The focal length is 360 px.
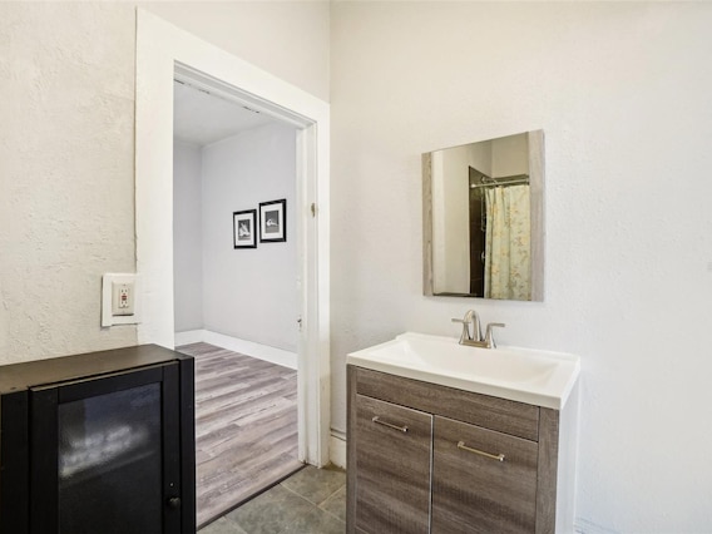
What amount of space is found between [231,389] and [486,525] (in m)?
2.72

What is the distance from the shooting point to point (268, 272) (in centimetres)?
420

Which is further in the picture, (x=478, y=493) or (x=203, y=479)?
(x=203, y=479)

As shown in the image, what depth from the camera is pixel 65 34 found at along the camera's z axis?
1.14 metres

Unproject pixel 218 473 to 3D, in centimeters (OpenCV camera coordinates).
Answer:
(-78, 117, 203)

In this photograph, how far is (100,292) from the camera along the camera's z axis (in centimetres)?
122

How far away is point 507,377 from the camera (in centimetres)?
147

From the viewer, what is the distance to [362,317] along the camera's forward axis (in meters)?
2.02

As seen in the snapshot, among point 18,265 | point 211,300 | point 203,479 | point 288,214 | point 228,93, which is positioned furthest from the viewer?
point 211,300

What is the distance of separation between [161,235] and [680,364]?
74.6 inches

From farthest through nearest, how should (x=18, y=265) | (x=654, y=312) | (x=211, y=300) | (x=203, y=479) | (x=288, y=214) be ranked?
(x=211, y=300), (x=288, y=214), (x=203, y=479), (x=654, y=312), (x=18, y=265)

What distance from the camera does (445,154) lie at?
1706 millimetres

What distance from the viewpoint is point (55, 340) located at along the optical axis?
1.13 meters

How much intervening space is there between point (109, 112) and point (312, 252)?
1144mm

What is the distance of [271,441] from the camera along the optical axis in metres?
2.39

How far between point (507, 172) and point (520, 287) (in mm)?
492

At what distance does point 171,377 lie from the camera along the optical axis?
1035 millimetres

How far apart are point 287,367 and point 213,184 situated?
2708 mm

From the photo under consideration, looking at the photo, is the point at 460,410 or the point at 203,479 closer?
the point at 460,410

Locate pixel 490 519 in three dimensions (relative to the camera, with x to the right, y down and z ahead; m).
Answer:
(0.42, 0.79, 1.14)

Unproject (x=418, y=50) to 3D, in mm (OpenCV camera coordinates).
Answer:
(309, -1082, 1808)

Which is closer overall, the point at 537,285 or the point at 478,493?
the point at 478,493

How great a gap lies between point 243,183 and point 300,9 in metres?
2.78
